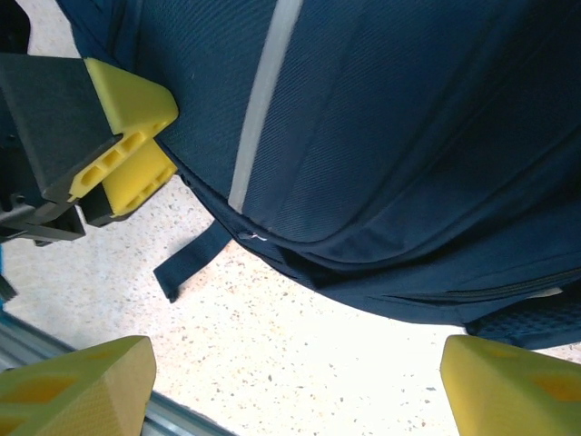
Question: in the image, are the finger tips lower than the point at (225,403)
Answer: No.

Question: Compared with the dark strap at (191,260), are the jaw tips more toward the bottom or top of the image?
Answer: The jaw tips are closer to the bottom edge than the dark strap at (191,260).

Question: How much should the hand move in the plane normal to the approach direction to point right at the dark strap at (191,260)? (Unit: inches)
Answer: Move the gripper 3.5 inches to the left and 3.7 inches down.

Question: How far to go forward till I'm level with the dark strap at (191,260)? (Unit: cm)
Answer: Looks like 19.2 centimetres.

